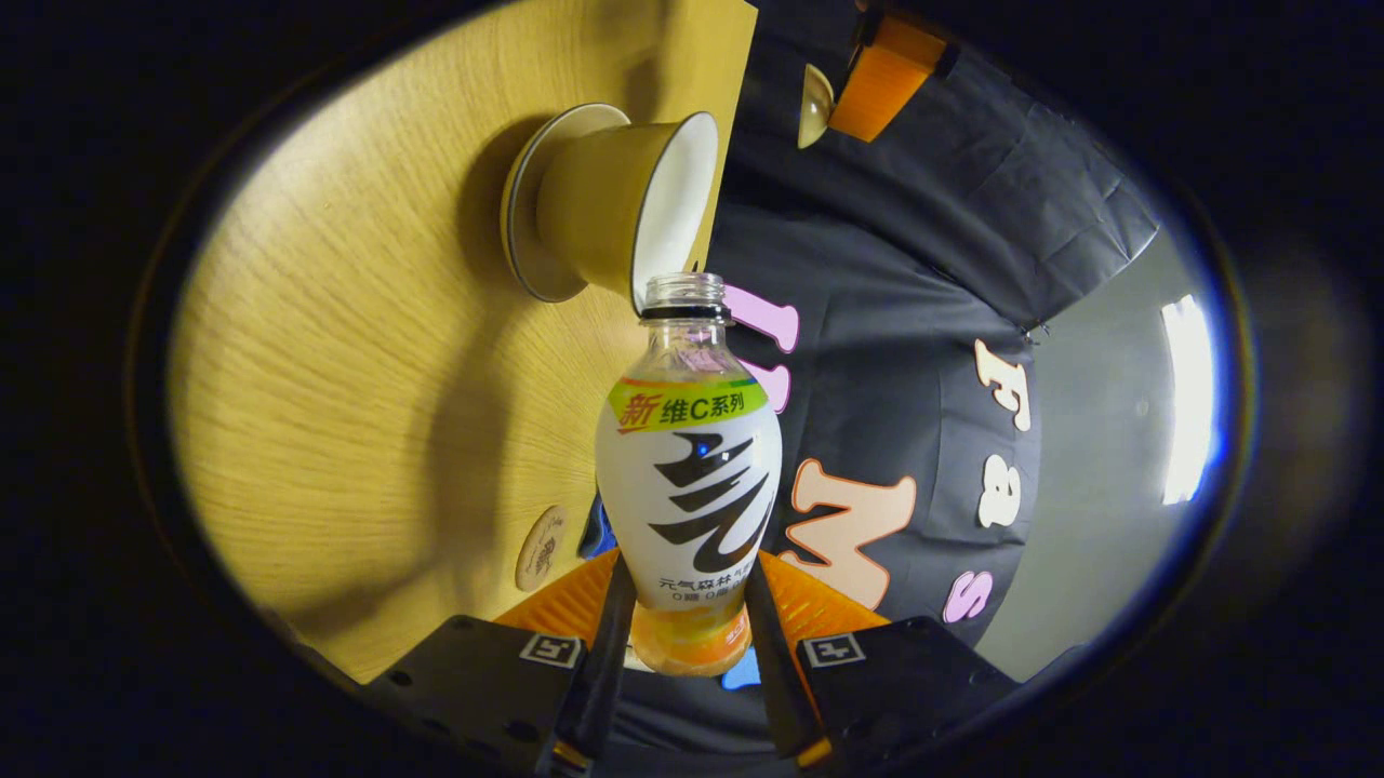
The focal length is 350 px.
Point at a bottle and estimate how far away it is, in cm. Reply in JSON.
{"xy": [689, 444], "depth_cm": 8.3}
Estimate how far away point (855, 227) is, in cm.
73.3
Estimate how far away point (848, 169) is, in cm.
67.7
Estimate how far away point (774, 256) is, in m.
0.75
